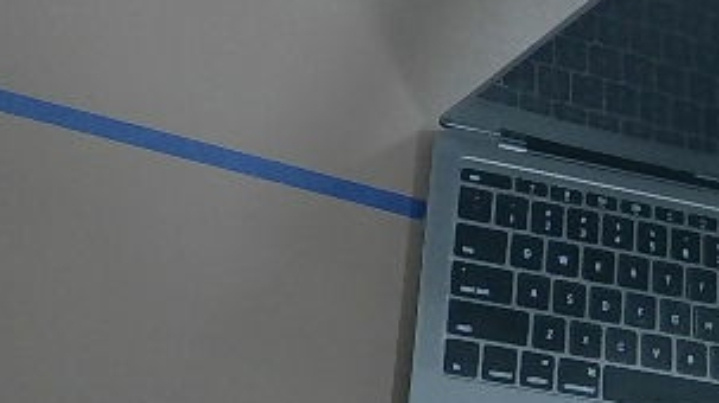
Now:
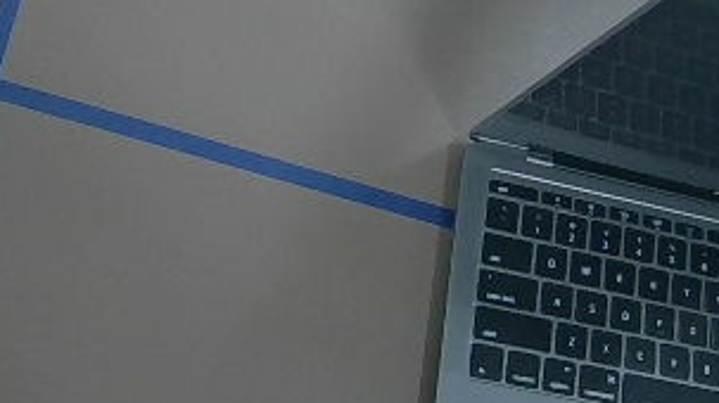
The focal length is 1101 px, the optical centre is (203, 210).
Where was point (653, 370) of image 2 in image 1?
[635, 362]
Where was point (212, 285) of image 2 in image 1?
[173, 285]
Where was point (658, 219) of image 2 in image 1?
[637, 204]
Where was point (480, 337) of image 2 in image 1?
[454, 332]
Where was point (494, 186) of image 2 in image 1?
[466, 174]
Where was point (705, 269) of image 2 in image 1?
[687, 255]
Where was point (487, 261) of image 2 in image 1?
[460, 253]
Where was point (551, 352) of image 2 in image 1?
[528, 345]
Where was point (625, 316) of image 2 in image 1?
[604, 306]
